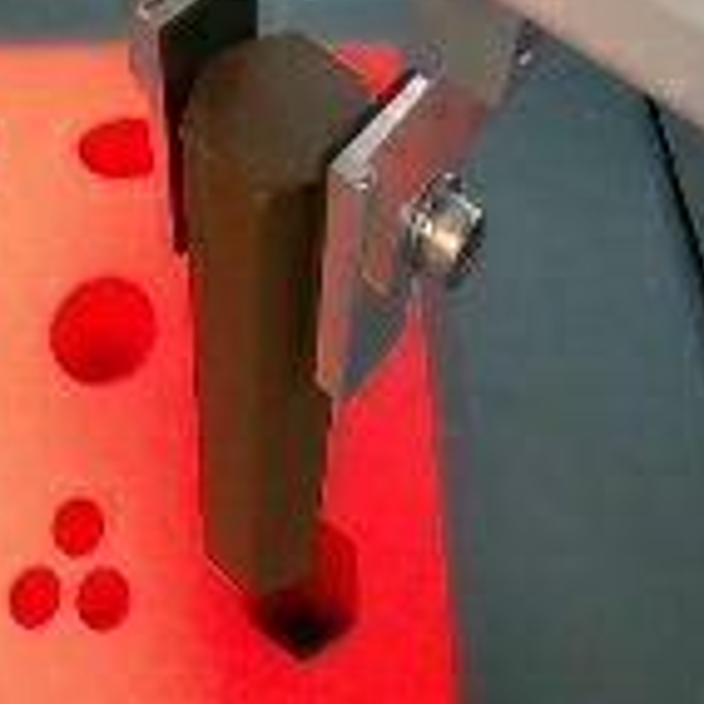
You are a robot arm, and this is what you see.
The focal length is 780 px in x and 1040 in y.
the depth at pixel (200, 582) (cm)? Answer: 21
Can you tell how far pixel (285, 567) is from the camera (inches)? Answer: 7
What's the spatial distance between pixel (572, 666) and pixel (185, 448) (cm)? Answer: 14
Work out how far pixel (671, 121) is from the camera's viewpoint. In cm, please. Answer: 39
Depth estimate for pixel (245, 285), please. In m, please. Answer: 0.13
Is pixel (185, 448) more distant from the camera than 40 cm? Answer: No.
